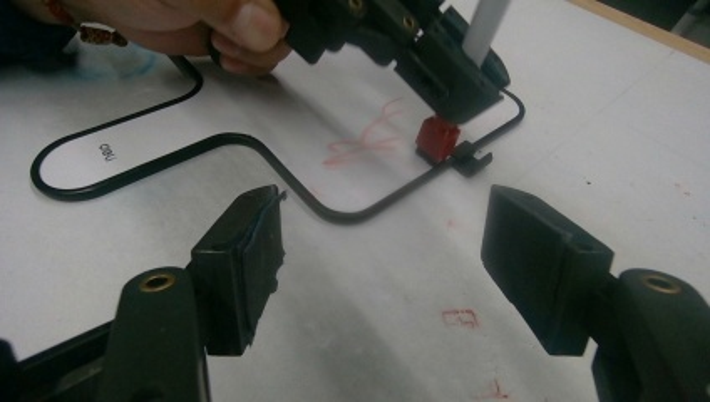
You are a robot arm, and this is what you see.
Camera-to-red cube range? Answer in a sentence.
Measured from the camera, the red cube is 178 mm away.
